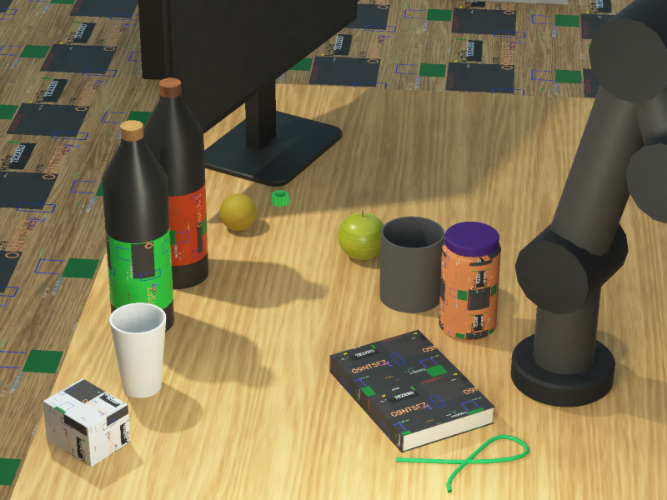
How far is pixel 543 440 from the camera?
7.764 ft

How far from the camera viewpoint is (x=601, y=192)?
7.440 feet

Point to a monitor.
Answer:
[245, 69]

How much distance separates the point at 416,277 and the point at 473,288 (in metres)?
0.110

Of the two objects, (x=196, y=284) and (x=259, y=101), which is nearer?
(x=196, y=284)

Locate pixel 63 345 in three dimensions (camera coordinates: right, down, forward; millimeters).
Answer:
(-560, 198, 3818)

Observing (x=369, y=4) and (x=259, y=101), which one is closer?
(x=259, y=101)

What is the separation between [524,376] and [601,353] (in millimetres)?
118

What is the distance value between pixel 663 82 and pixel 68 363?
904 mm

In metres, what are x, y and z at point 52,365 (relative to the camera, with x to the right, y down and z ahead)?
(-0.575, 0.236, 3.756)

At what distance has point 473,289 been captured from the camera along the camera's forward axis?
8.233 ft

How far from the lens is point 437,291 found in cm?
262.1

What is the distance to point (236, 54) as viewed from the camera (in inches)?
111.94

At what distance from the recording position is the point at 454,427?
2368 millimetres

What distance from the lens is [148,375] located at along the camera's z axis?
2.421 m

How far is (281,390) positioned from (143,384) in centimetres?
18.3

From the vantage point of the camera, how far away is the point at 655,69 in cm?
212.3

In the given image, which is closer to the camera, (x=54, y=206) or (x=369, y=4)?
(x=54, y=206)
